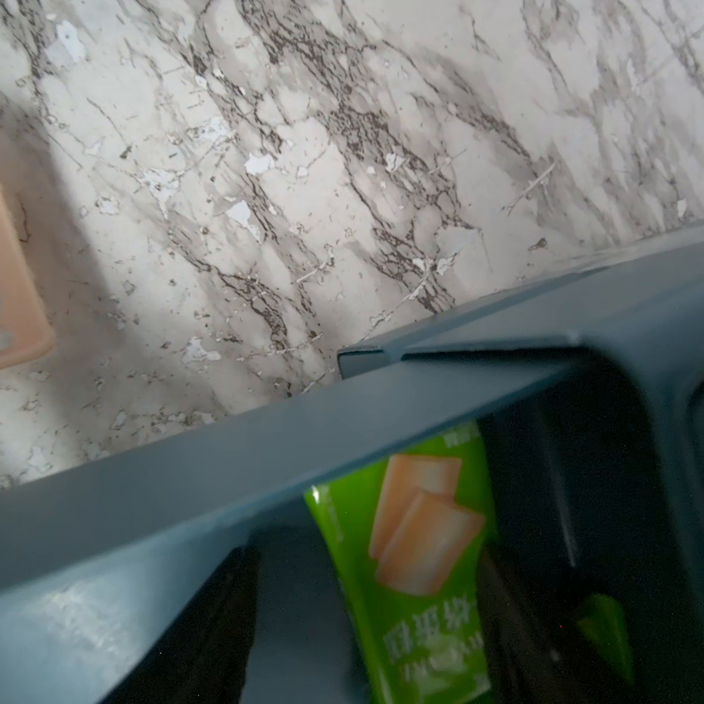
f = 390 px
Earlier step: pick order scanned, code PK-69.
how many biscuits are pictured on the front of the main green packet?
Two biscuits are pictured on it.

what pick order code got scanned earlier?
PK-69

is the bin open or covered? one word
Open

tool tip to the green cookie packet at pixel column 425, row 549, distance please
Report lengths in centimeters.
approximately 1.7 cm

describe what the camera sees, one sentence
A blue-grey plastic bin on a worn marble-patterned surface, with a green snack packet inside and dark gripper fingers at the bottom edge.

